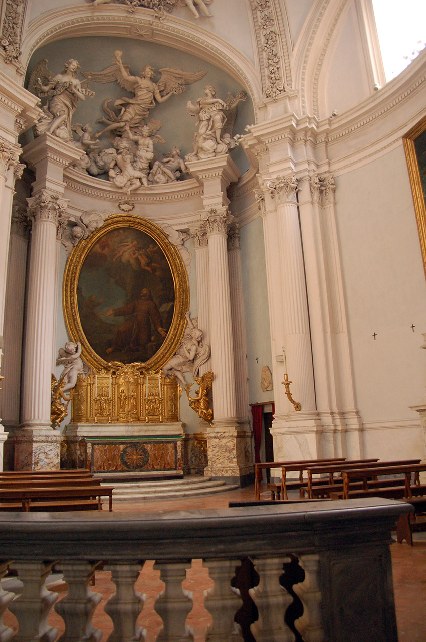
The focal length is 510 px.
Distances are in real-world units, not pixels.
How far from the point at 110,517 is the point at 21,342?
484 inches

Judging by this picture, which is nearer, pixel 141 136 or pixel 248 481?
pixel 248 481

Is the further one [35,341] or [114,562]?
[35,341]

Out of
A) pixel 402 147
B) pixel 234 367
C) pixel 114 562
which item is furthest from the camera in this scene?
pixel 234 367

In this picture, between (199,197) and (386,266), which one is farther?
(199,197)

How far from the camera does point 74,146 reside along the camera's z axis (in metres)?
14.1

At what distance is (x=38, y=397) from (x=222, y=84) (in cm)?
1105

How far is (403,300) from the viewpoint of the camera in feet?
37.3

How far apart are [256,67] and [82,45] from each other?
530 cm

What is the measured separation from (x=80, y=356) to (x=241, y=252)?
575 cm

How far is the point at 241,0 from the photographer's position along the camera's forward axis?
1439 cm

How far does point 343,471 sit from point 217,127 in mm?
11970

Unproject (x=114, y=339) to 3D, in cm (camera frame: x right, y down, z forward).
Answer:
(-292, 54, 1492)

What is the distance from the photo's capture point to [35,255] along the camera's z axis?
43.0 ft

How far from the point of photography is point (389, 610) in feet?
5.97

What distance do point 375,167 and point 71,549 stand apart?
12331mm

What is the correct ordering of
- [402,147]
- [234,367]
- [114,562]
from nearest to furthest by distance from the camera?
[114,562]
[402,147]
[234,367]

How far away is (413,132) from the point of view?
36.2ft

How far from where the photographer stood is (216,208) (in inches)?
581

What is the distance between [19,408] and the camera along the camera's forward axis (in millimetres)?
12922

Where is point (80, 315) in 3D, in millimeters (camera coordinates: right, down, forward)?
(-3834, -152, 14648)

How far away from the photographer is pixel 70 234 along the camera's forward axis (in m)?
15.0

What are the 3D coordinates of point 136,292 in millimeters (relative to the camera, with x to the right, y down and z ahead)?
(-2369, -887, 15594)
